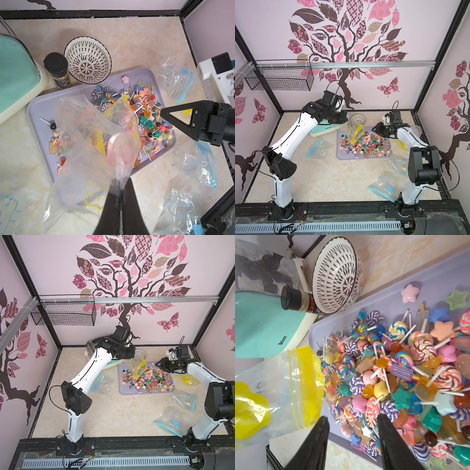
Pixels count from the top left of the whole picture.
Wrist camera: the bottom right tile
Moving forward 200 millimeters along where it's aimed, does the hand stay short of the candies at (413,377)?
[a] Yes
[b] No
[b]
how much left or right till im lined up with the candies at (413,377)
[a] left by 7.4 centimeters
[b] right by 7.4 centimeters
[b]
